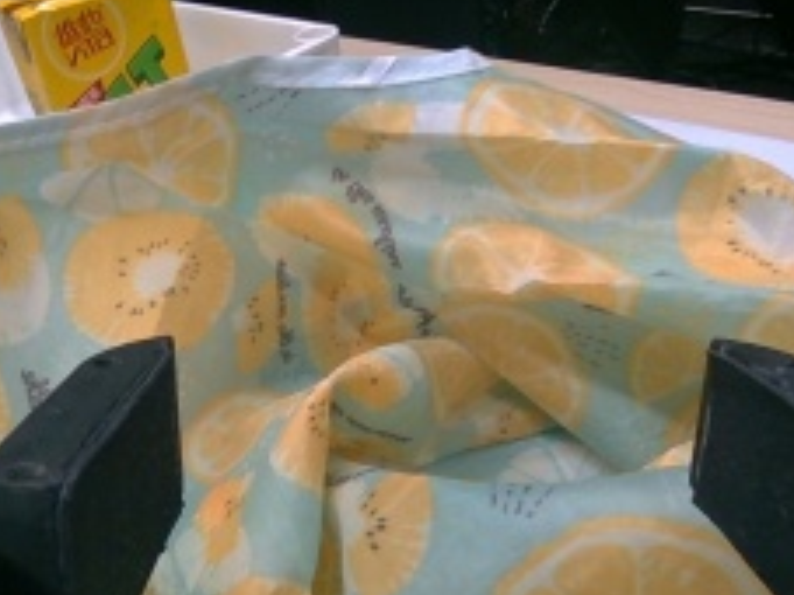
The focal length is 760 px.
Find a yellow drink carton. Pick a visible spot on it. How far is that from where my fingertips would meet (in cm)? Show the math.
Where the fingertips would meet: at (429, 379), depth ≈ 11.2 cm
Yellow drink carton: at (96, 33), depth ≈ 33.0 cm
Ahead = object depth − fingertip depth = 33.0 − 11.2 = 21.8 cm
Right of the fingertips ≈ -12.8 cm
Down from the fingertips ≈ -13.8 cm
Distance = √(ahead² + right² + down²) = √(21.8² + (-12.8)² + (-13.8)²) = 28.8 cm
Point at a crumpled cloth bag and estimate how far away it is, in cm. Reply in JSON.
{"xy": [540, 232], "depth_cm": 19.5}
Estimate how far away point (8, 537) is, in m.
0.07
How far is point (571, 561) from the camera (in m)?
0.13
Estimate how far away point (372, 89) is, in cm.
19.2
